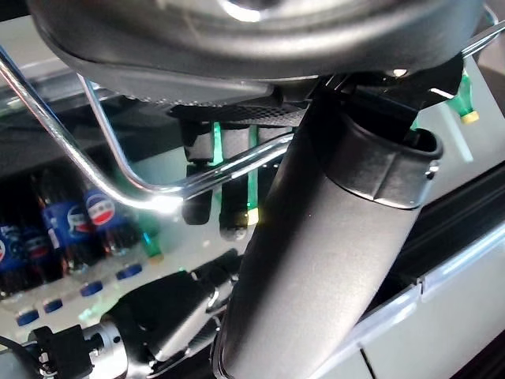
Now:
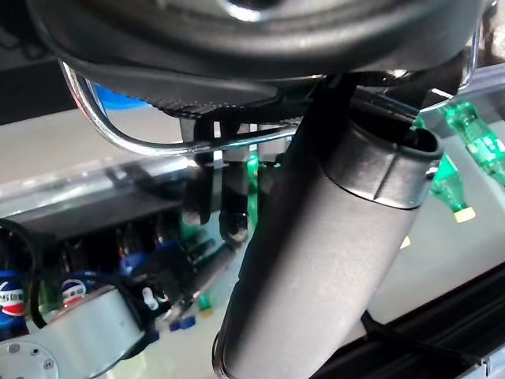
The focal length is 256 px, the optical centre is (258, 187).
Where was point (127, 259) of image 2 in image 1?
[49, 209]
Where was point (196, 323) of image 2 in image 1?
[143, 270]
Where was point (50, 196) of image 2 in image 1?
out of view
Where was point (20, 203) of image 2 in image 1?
out of view
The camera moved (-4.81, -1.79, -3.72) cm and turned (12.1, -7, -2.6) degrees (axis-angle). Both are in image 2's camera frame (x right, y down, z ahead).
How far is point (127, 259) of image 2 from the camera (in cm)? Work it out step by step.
Same point in image 1: (49, 209)
Lens distortion: small
With the camera's turn undone = (49, 209) rotated by (-12.1, 7, 2.6) degrees = (89, 252)
Disparity in x = 89 - 127 = -38 px
Pixels from centre = 89 - 258 = -169 px
Depth = (focal length * move right - pixels from centre * move ahead) / disparity = (256 * (-4.81) - (-169) * (-3.72)) / (-38) = (-1231.36 - 628.68) / (-38) = -1860.04 / (-38) = 48.9 cm
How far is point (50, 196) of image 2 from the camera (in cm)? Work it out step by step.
Same point in image 1: out of view, so can't triangulate
Depth by eye: about 35.7 cm
